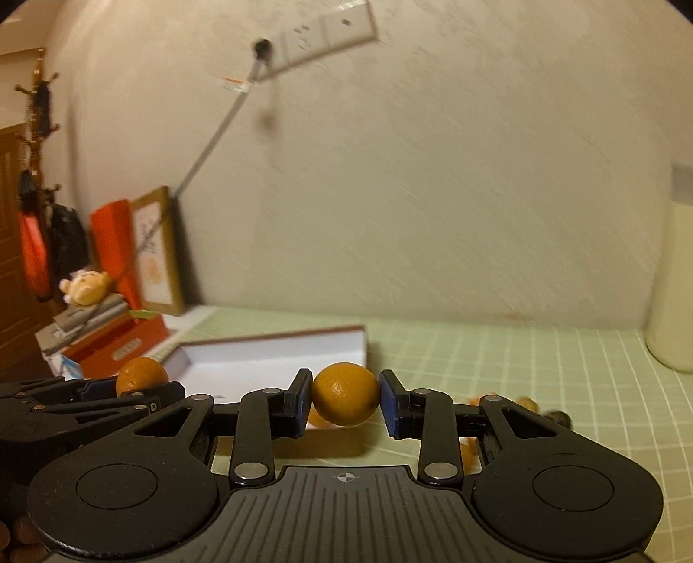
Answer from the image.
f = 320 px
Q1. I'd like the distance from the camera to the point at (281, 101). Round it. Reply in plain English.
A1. The point at (281, 101) sits 52 centimetres from the camera.

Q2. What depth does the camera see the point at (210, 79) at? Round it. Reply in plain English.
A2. The estimated depth of the point at (210, 79) from the camera is 57 centimetres.

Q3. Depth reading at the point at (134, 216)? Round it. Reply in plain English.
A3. The point at (134, 216) sits 83 centimetres from the camera.

